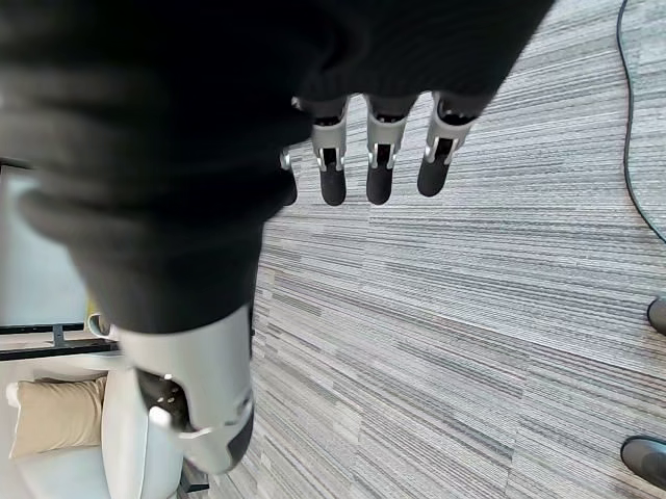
Between the spot at <603, 158> and the spot at <122, 451>, what's the distance (centimetres)?

The distance of the spot at <603, 158> from the spot at <122, 451> is about 163.1 centimeters.

Depth estimate for the spot at <323, 77>, please. Report lengths in centimetres.

The z-distance from the camera to the spot at <323, 77> is 6.5 centimeters.

How far is the spot at <413, 222> located from the spot at <629, 436> (centimetres)?

Taking depth into account, the spot at <413, 222> and the spot at <629, 436> are 51.3 centimeters apart.

Estimate the extra distance from the camera to the spot at <413, 222> compared with the spot at <629, 436>. Report lengths in centimetres.

The camera's distance to the spot at <413, 222> is greater than its distance to the spot at <629, 436> by 30.7 centimeters.

